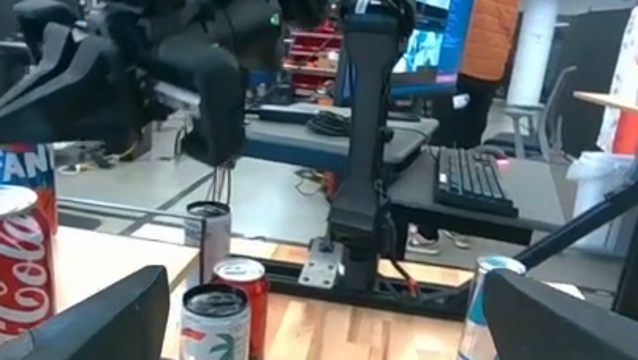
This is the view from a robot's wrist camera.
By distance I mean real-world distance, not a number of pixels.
point-to-point distance the point at (466, 225)–the point at (344, 149) ... 0.29 m
Distance (the point at (591, 27), the point at (537, 206)) ... 4.19 m
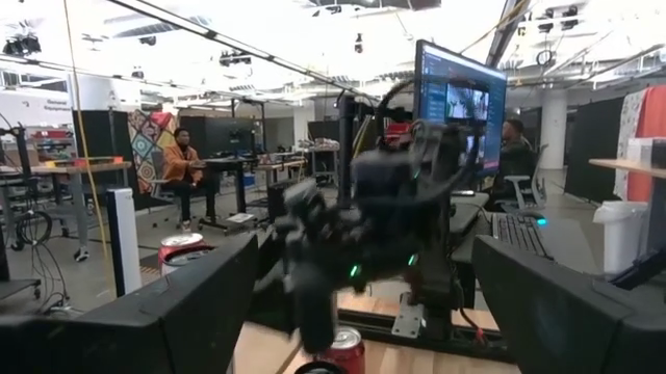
point-to-point distance the point at (276, 29)–the point at (191, 52) ... 1.53 m
Distance (the point at (274, 76), the point at (206, 221)) ... 2.41 m
